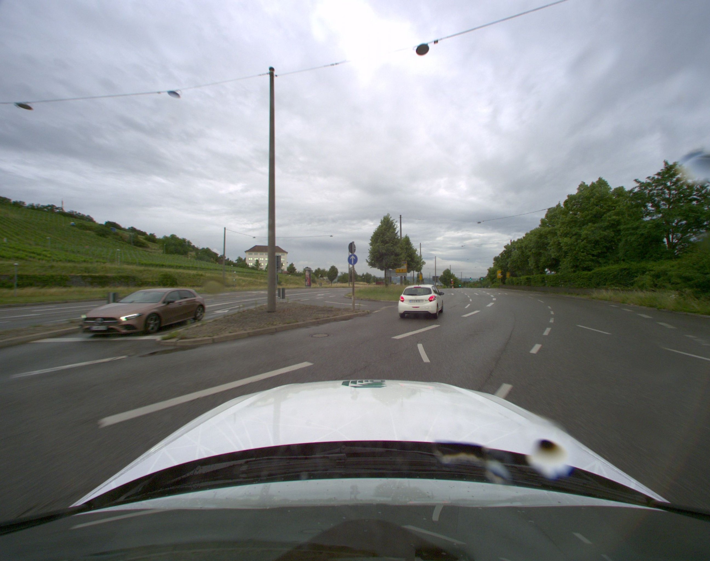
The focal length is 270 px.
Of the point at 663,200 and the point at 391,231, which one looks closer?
the point at 663,200

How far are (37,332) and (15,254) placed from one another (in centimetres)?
7397

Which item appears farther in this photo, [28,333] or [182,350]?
[28,333]

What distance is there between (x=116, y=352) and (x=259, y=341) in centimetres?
315

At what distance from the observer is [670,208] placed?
22692 millimetres

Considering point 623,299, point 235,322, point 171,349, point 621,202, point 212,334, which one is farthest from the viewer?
point 621,202

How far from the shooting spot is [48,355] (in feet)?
20.0

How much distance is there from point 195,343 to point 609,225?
1543 inches

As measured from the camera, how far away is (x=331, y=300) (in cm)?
2252

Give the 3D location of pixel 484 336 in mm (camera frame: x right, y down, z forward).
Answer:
(3483, 1591, 7449)

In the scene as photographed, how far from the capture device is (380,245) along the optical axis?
34191 mm

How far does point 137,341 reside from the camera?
7388 millimetres

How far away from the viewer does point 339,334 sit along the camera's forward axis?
26.5 ft

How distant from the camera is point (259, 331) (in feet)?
27.5

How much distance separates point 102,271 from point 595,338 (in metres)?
69.8

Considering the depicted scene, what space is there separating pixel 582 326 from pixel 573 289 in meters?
25.4

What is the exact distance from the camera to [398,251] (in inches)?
1344

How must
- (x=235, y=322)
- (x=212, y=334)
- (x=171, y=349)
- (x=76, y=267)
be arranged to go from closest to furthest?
(x=171, y=349)
(x=212, y=334)
(x=235, y=322)
(x=76, y=267)

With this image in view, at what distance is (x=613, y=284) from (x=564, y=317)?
1980 centimetres

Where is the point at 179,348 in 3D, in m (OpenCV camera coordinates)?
(-4.67, 1.79, 6.88)

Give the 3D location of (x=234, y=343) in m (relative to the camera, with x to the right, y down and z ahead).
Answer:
(-3.49, 1.78, 7.37)

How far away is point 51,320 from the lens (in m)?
11.3

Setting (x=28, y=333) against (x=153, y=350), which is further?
(x=28, y=333)
